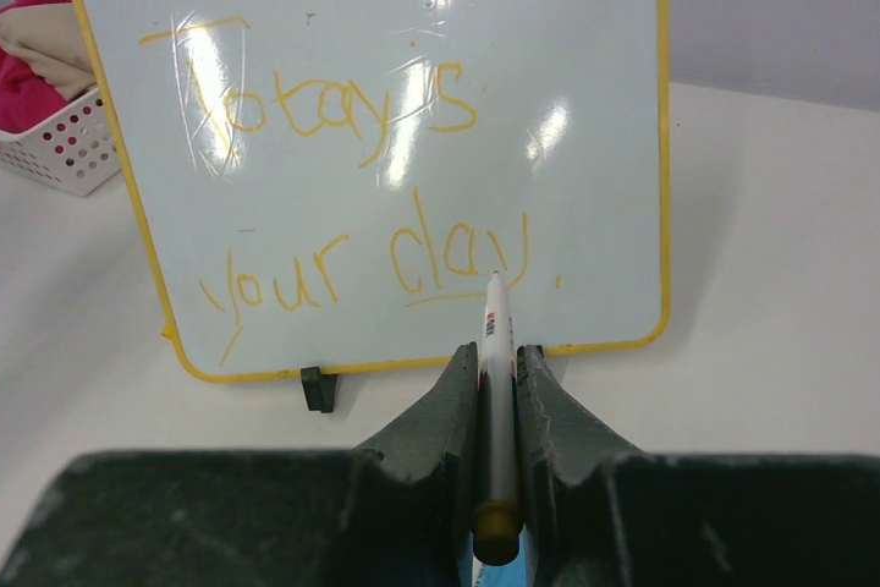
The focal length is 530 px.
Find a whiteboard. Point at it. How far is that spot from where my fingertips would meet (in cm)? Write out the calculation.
Where the fingertips would meet: pixel (499, 355), depth ~ 15.0 cm
Whiteboard: pixel (383, 149), depth ~ 33.3 cm
Ahead = object depth - fingertip depth = 33.3 - 15.0 = 18.3 cm
Right of the fingertips ~ -7.5 cm
Down from the fingertips ~ -10.9 cm
Total distance = sqrt(ahead**2 + right**2 + down**2) = sqrt(18.3**2 + (-7.5)**2 + (-10.9)**2) = 22.6 cm
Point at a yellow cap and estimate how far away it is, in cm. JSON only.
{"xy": [498, 514], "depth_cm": 9.1}
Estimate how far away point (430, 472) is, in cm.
6.4
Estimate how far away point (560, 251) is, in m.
0.352
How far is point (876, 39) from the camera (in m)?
0.523
